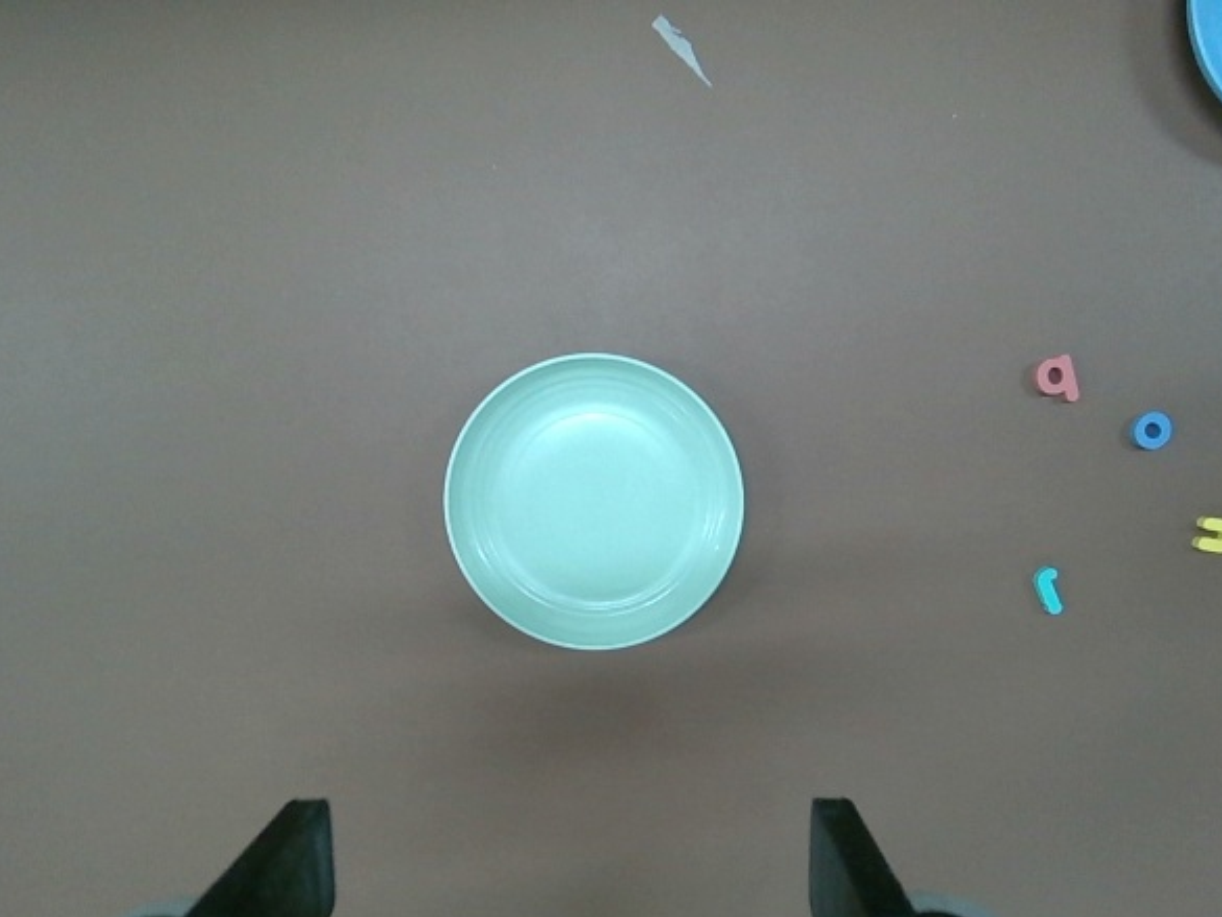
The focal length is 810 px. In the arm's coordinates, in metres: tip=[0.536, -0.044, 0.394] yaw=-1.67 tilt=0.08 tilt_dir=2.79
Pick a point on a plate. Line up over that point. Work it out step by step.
Plate: pixel (592, 500)
Going straight down, the gripper lands at: (621, 507)
Gap right in the image ≈ -0.020 m
Gap up in the image ≈ 0.005 m
Image right, in the arm's axes = (cos(yaw), sin(yaw)) = (cos(-1.67), sin(-1.67)) = (-0.099, -0.995)
Image up, in the arm's axes = (-sin(yaw), cos(yaw)) = (0.995, -0.099)
Move = gap right × image right + gap up × image up = -0.020 × (-0.099, -0.995) + 0.005 × (0.995, -0.099) = (0.007, 0.019) m
Goal = tip + move = (0.536, -0.044) + (0.007, 0.019) = (0.543, -0.025) m
Length of the move = √(0.007² + 0.019²) = 0.02025 m
Lined up to begin with (within 0.02 m)? 0.02025 ≥ 0.02, so no
